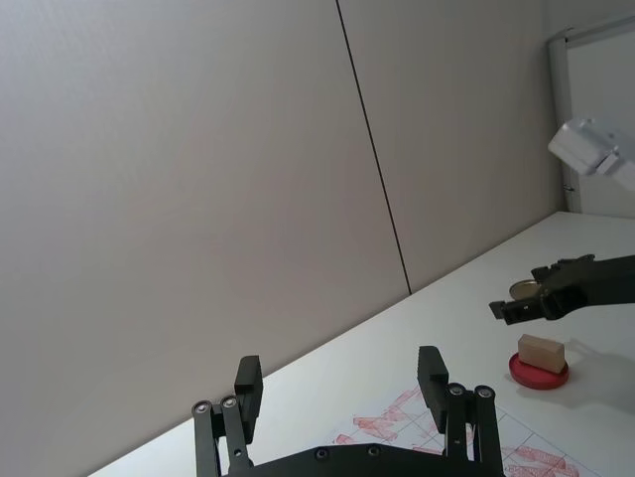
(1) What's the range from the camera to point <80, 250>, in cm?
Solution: 46.7 cm
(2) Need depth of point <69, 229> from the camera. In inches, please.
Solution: 18.1 in
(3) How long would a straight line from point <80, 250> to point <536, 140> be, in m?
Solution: 0.858 m
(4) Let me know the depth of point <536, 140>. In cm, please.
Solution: 82.6 cm
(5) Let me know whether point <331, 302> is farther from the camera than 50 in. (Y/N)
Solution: N
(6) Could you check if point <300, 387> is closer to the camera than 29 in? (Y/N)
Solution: Y
